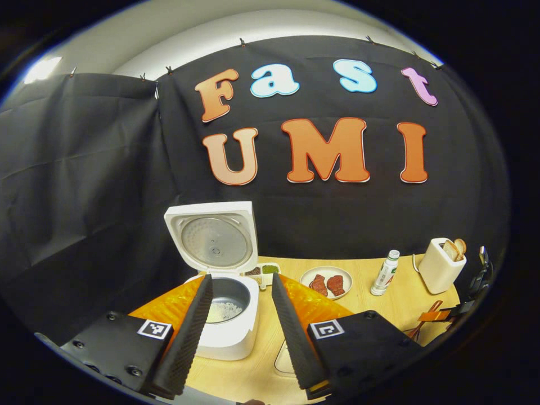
Estimate depth: the rice cooker at (x=224, y=315). Tell me briefly. Estimated at 430 millimetres.
Estimate depth: the point at (x=186, y=172). Tell me briefly. Estimated at 1044 millimetres.
Estimate depth: the point at (x=191, y=147). Tell me briefly. Estimated at 981 millimetres.
Estimate depth: the point at (x=345, y=239). Tell me briefly. Estimated at 802 millimetres.
Estimate depth: the point at (x=374, y=236). Tell me briefly. Estimated at 750 millimetres.
Estimate depth: the point at (x=172, y=221). Tell me briefly. Estimated at 426 millimetres.
what is distance between the point at (x=102, y=199) and the point at (x=374, y=236)
Tell me briefly. About 1296 millimetres, straight-line.
